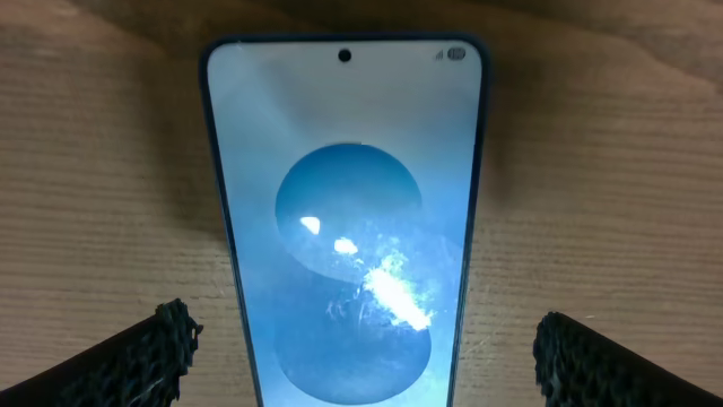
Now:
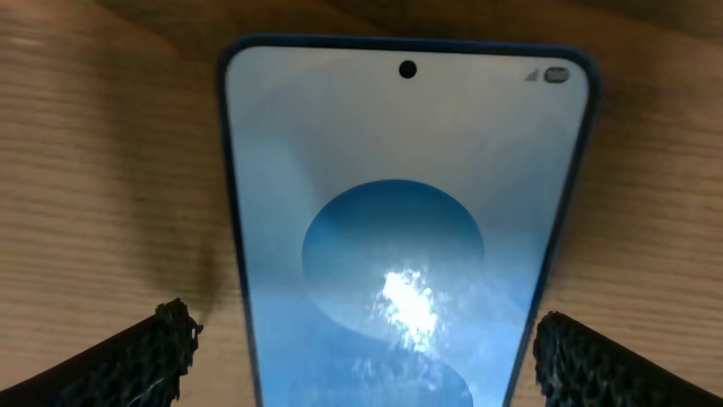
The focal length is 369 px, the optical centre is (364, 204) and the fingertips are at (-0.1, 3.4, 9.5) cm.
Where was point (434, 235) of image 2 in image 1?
[380, 190]
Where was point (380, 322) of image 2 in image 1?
[344, 268]
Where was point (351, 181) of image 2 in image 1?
[310, 146]
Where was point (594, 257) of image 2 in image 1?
[518, 202]
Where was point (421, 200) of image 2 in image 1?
[367, 160]
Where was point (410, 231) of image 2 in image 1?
[361, 187]
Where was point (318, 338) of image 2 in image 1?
[295, 286]
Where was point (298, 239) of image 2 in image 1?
[272, 198]
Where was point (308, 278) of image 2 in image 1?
[283, 233]
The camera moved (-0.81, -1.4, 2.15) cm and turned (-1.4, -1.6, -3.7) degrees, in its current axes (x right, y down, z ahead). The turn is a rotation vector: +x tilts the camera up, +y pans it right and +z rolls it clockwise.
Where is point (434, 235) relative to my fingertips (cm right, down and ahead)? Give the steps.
Match in image 1: (380, 190)
Lens distortion: small
Corrected for the turn = (380, 190) rotated by (1.4, 1.6, 3.7) degrees = (392, 182)
Disparity in y = 182 - 235 = -53 px
Pixels from centre = 182 - 204 = -22 px
Depth = (focal length · move down - pixels from centre · move ahead) / disparity = (369 · (-1.4) - (-22) · 2.15) / (-53) = (-516.6 - (-47.3)) / (-53) = -469.3 / (-53) = 8.9 cm
Right of the camera = (x - centre x) · depth / focal length = (434 - 364) · 8.9 / 369 = 1.7 cm
Down from the camera = (y - centre y) · depth / focal length = (235 - 204) · 8.9 / 369 = 0.7 cm
Offset = (right, down, depth) - fingertips = (1.7, 0.7, 8.9) - (-0.1, 3.4, 9.5) = (1.8, -2.7, -0.6) cm
If I closed now, would that point be between the fingertips? no
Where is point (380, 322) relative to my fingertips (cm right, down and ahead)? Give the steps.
Match in image 1: (344, 268)
Lens distortion: small
Corrected for the turn = (344, 268) rotated by (1.4, 1.6, 3.7) degrees = (351, 258)
Disparity in y = 258 - 322 = -64 px
Pixels from centre = 258 - 204 = 54 px
Depth = (focal length · move down - pixels from centre · move ahead) / disparity = (369 · (-1.4) - 54 · 2.15) / (-64) = (-516.6 - 116.1) / (-64) = -632.7 / (-64) = 9.9 cm
Right of the camera = (x - centre x) · depth / focal length = (380 - 364) · 9.9 / 369 = 0.4 cm
Down from the camera = (y - centre y) · depth / focal length = (322 - 204) · 9.9 / 369 = 3.2 cm
Offset = (right, down, depth) - fingertips = (0.4, 3.2, 9.9) - (-0.1, 3.4, 9.5) = (0.5, -0.2, 0.4) cm
If I closed now, would that point be between the fingertips? yes
